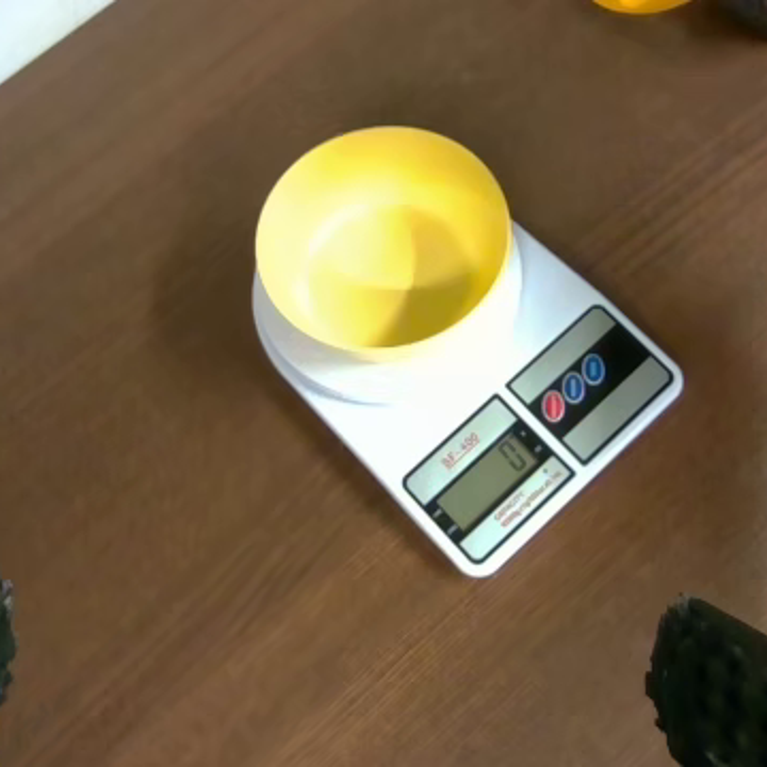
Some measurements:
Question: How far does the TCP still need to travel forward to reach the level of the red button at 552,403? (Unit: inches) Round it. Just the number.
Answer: 9

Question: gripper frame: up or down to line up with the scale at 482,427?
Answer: down

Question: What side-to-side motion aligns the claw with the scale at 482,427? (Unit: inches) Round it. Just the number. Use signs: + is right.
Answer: 3

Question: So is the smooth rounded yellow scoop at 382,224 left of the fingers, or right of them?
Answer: right

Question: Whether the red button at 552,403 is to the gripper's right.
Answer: yes

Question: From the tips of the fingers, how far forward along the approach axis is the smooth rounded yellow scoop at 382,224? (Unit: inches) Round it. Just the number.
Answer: 12

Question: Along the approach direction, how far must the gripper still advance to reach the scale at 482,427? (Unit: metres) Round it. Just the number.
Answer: 0.23

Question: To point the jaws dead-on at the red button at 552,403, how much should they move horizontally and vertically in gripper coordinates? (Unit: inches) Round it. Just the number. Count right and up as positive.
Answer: [4, -4]

